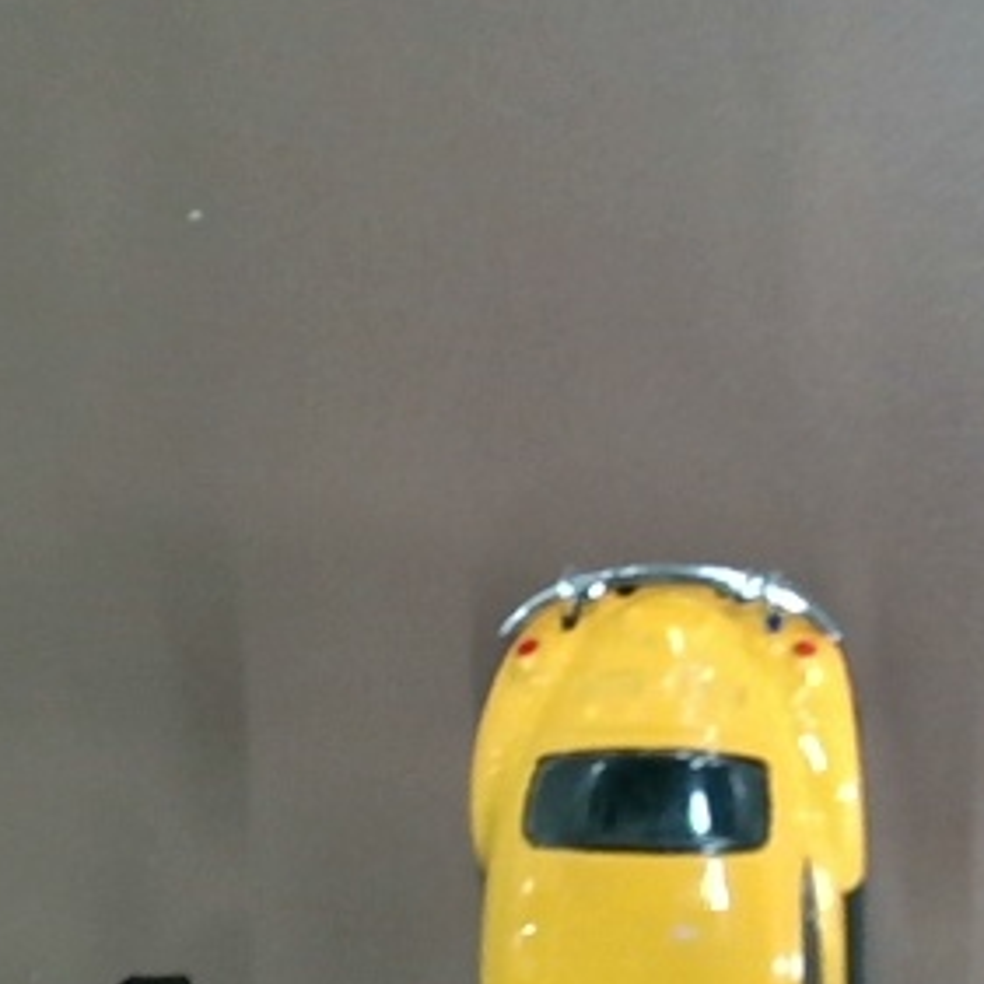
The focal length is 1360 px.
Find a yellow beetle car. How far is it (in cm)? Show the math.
Location: (667, 817)
Opposite edges: (483, 964), (854, 959)
Size in the image = √((854 - 483)² + (964 - 959)²) = 371 px
Real size ≈ 3.9 cm
Distance = focal length × real size / size in the image = 1360 × 3.9 / 371 = 14.3 cm
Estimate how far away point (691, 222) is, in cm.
16.6
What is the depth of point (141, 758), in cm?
17.6
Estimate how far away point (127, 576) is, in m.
0.175
